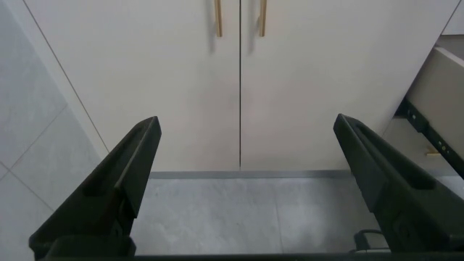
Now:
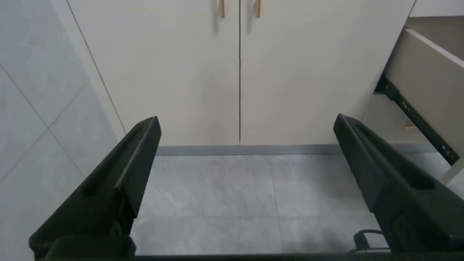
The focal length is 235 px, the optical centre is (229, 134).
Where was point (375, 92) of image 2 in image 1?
[397, 115]
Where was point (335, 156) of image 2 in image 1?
[345, 179]
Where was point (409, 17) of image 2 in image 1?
[441, 34]
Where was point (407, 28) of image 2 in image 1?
[437, 46]
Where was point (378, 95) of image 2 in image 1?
[399, 119]
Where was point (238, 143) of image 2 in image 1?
[239, 168]
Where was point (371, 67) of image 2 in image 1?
[393, 90]
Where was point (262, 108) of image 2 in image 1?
[265, 133]
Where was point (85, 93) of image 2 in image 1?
[62, 119]
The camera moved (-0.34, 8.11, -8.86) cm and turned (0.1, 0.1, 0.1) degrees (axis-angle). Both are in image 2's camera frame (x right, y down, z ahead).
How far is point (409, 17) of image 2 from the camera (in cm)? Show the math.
In image 1: (441, 34)
Lens distortion: too large to triangulate
Depth ≈ 55.6 cm
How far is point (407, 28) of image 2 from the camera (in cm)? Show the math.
In image 1: (437, 46)
Lens distortion: too large to triangulate
Depth ≈ 57.8 cm
